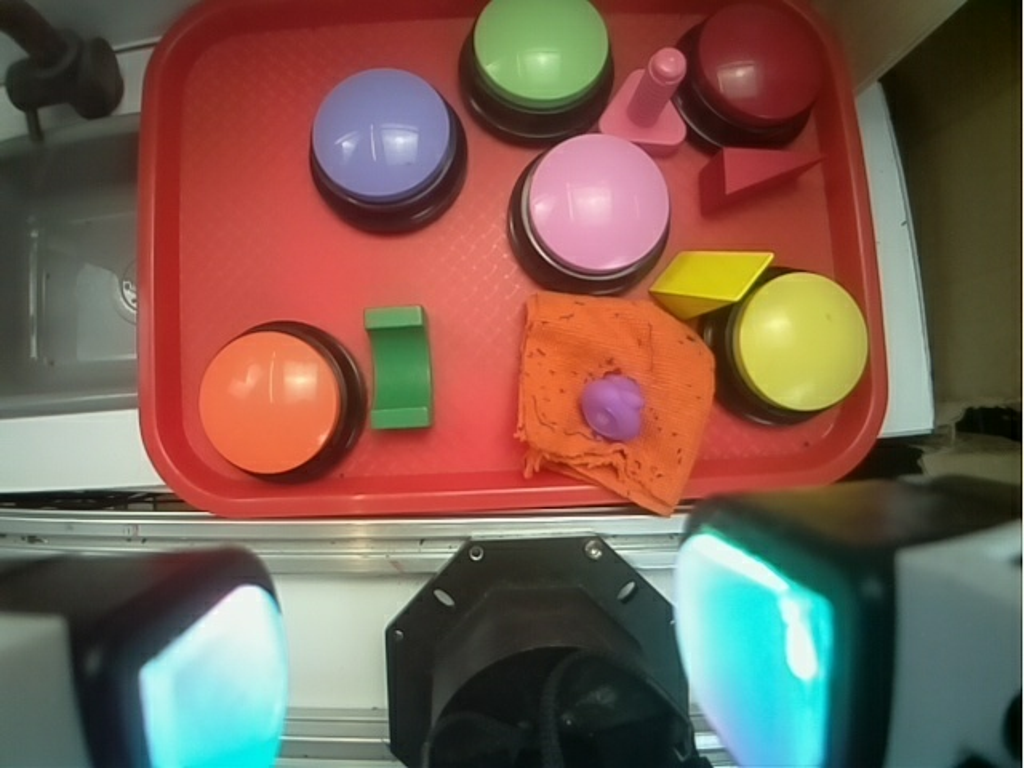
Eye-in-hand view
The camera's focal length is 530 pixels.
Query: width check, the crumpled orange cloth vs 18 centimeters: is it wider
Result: no
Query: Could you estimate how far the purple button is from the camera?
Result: The purple button sits about 26.1 centimeters away.
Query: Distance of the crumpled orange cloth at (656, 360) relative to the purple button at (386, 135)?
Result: My estimate is 17.7 centimeters.
